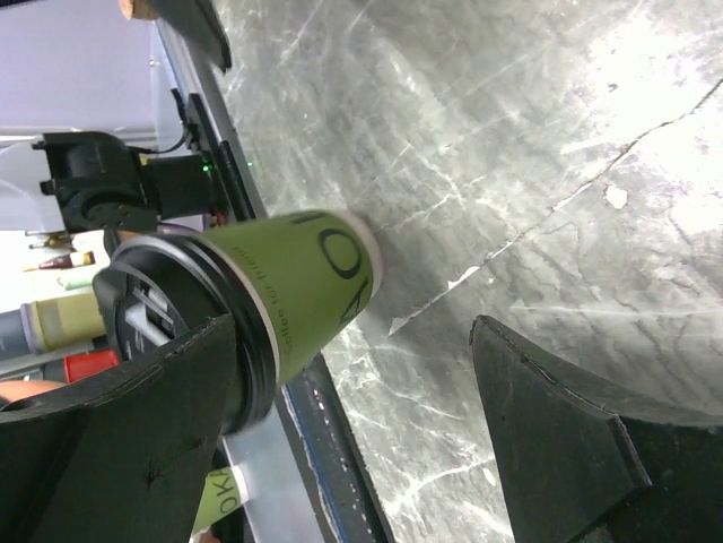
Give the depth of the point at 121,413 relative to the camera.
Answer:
8 cm
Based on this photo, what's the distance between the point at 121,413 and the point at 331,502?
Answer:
35 cm
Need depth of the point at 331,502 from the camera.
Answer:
39 cm
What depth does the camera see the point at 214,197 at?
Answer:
45 cm
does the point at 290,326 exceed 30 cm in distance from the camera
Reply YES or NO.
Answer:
NO
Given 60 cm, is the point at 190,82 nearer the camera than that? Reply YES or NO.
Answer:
YES
